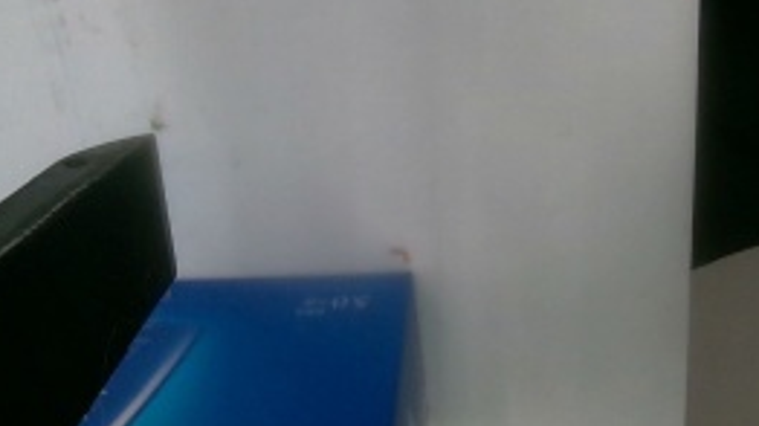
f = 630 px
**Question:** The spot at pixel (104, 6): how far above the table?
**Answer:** 0.0 in

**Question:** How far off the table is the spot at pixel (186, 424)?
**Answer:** 4.2 in

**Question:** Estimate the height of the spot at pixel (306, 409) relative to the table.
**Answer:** 3.9 in

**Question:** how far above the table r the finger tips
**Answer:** 7.2 in

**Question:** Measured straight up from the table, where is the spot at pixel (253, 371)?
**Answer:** 3.1 in

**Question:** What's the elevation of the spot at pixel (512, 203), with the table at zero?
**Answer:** 0.0 in

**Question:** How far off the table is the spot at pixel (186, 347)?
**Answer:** 2.4 in

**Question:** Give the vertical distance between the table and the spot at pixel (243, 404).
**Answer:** 3.9 in

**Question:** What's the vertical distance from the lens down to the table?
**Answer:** 11.4 in

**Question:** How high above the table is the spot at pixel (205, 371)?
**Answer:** 3.1 in

